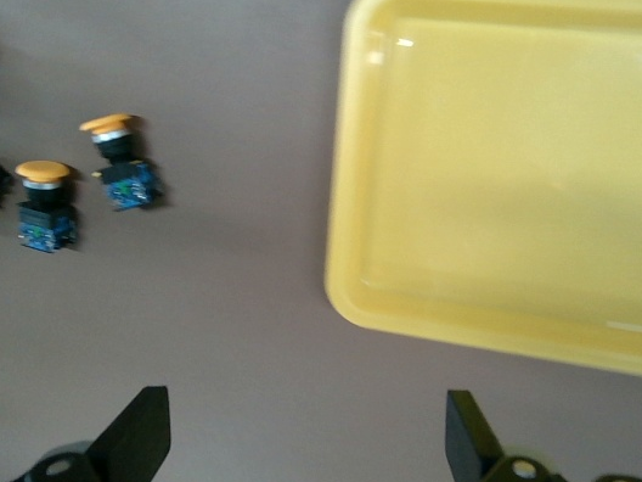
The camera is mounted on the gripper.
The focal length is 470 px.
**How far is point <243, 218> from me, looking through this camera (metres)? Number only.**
0.417

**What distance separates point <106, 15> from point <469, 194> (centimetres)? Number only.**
33.2

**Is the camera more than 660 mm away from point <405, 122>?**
No.

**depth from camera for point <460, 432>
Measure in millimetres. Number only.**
130

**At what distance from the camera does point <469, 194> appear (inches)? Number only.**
14.2

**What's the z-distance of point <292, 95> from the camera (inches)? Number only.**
14.7

